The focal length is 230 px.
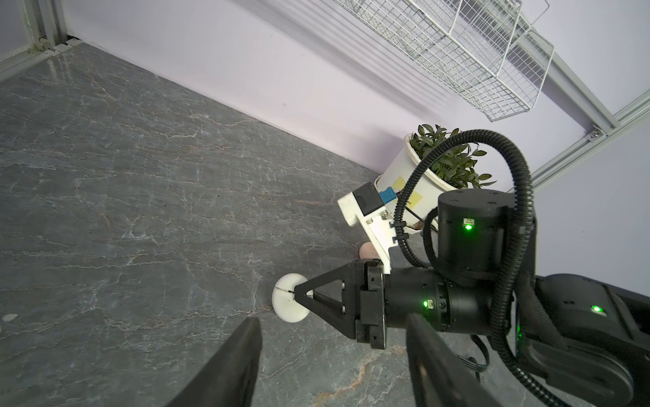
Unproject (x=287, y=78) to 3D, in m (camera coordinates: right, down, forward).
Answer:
(-0.090, -0.244, 0.489)

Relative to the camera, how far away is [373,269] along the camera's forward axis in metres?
0.205

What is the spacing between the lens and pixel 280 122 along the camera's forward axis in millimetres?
551

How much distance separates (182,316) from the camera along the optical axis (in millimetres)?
237

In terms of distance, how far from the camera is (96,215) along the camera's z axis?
0.253m

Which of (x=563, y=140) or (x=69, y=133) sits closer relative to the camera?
(x=69, y=133)

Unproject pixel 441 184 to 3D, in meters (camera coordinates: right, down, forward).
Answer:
(0.212, -0.029, 0.430)

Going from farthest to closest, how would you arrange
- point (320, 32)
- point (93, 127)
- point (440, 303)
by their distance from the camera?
point (320, 32)
point (93, 127)
point (440, 303)

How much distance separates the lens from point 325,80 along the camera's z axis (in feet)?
1.641

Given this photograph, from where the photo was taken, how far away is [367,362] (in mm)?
304

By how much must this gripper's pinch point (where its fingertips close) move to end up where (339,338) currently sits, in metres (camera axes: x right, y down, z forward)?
(0.014, 0.121, 0.211)

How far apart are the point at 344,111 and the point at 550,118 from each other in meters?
0.551

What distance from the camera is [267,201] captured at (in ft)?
1.263

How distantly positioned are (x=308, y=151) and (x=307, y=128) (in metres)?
0.072

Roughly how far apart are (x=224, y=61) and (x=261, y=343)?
1.683 feet

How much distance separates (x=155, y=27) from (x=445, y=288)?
59.2 centimetres

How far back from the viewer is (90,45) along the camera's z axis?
1.299ft

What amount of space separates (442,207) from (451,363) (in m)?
0.146

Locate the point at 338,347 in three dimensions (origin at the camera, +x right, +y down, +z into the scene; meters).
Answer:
(0.012, 0.178, 0.298)

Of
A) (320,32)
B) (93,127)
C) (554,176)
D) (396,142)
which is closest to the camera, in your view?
(93,127)

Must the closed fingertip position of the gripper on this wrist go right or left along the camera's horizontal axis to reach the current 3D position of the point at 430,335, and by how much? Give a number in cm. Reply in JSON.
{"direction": "right", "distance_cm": 3.6}

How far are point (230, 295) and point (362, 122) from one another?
46.4 cm

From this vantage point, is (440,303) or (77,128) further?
(77,128)

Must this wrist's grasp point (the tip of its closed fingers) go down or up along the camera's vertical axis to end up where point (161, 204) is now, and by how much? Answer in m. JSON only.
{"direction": "up", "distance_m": 0.046}

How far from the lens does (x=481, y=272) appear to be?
0.184 meters

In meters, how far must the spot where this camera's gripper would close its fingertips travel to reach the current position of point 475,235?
0.144
